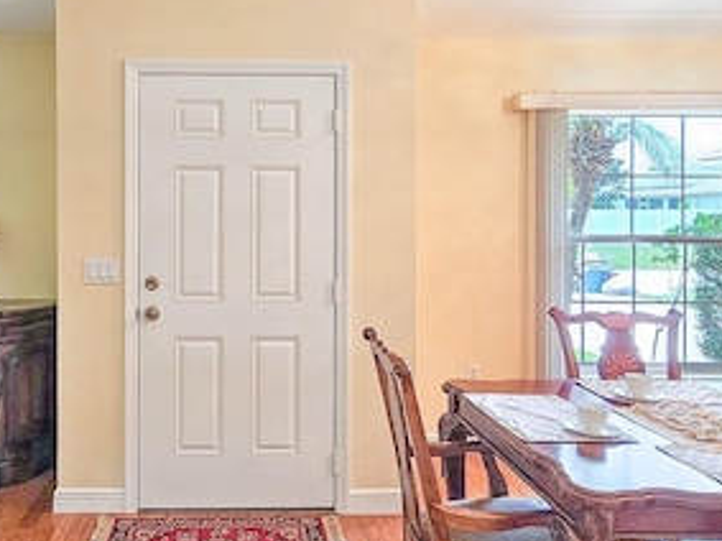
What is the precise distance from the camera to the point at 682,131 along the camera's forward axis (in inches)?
203

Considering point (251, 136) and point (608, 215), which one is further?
point (608, 215)

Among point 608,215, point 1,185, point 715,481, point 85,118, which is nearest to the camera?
point 715,481

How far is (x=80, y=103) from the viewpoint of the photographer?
3.20m

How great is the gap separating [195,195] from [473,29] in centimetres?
219

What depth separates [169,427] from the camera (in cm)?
340

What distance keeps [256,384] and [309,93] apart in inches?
53.6

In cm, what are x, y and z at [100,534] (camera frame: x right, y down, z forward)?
(-112, 112, 314)

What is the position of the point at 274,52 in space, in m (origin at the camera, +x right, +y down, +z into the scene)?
(-0.41, -1.01, 3.34)

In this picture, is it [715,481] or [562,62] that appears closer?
[715,481]

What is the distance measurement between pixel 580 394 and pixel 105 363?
200 cm

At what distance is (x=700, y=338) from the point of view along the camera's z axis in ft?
17.2

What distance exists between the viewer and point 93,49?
3.19 m

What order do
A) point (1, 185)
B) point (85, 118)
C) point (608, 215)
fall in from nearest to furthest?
1. point (85, 118)
2. point (1, 185)
3. point (608, 215)

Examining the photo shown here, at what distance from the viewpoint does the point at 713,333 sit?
526 centimetres

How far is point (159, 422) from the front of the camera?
338 cm

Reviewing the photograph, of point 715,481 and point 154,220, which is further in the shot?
point 154,220

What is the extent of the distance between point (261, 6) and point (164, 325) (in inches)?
60.3

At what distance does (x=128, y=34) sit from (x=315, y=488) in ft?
7.37

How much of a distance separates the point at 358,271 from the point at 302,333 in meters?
0.38

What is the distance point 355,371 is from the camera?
139 inches

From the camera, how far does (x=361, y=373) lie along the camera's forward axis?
354 cm

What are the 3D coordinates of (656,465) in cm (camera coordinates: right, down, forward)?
(70, 47, 201)
